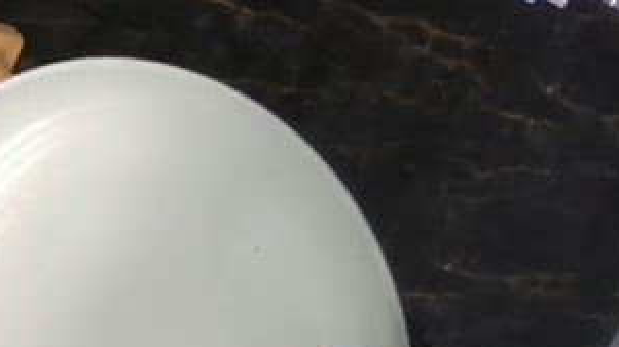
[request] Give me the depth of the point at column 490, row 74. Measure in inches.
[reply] Its depth is about 23 inches.
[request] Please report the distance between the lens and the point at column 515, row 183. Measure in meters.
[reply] 0.67 meters.
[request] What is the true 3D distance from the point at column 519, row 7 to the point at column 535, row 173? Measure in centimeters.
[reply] Close to 15 centimeters.
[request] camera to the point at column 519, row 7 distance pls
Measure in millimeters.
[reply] It's about 572 millimeters away.
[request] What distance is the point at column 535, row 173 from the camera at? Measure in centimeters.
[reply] 67 centimeters, roughly.
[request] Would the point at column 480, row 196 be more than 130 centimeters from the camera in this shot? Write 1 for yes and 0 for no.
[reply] 0
